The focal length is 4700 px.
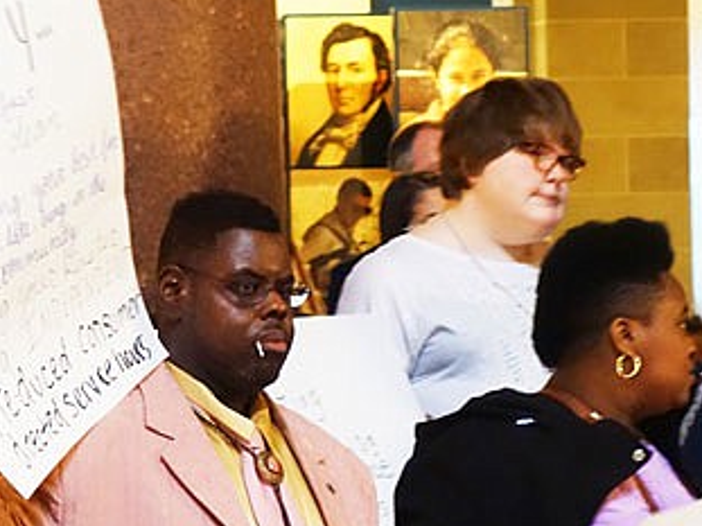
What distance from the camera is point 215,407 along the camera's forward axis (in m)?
7.00

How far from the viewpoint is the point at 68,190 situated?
261 inches

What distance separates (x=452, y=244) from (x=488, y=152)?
0.21 metres

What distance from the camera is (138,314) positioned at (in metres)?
6.99

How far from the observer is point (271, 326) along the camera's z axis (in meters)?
6.99

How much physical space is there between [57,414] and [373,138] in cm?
1312

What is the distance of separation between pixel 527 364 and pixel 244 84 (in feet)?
5.23

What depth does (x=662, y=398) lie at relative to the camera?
25.9 ft

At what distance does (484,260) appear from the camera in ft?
31.8

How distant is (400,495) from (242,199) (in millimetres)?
835

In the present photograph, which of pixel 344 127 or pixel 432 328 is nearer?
pixel 432 328

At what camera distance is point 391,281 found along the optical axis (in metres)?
9.56

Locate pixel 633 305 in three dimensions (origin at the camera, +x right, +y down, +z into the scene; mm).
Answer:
(470, 72, 7844)

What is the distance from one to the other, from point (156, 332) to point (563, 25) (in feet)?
48.2

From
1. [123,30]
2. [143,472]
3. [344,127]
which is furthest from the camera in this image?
[344,127]

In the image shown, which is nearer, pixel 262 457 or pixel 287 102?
pixel 262 457

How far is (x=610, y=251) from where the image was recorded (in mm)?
7917

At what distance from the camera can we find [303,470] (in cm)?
714

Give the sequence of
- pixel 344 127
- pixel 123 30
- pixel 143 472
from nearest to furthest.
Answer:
pixel 143 472 < pixel 123 30 < pixel 344 127

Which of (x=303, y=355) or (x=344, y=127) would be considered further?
(x=344, y=127)

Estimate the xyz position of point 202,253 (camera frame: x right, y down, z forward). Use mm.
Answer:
(-222, -13, 7010)

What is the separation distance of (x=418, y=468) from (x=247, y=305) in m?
0.88

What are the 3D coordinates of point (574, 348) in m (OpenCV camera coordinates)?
(0.38, 0.14, 7.90)
